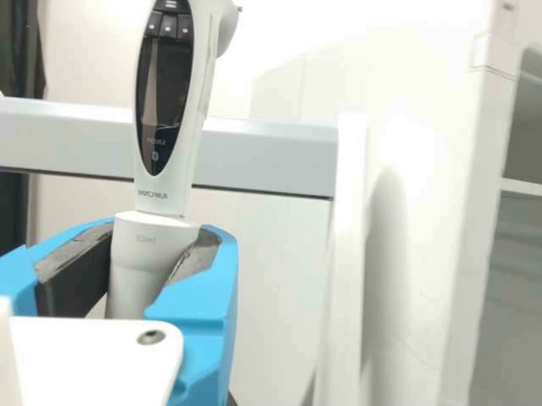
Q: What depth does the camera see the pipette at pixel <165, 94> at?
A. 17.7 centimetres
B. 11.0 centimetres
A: B
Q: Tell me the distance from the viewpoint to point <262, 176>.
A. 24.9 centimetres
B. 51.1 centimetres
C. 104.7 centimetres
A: A
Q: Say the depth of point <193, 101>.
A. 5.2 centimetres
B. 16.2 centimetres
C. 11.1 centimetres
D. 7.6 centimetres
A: C
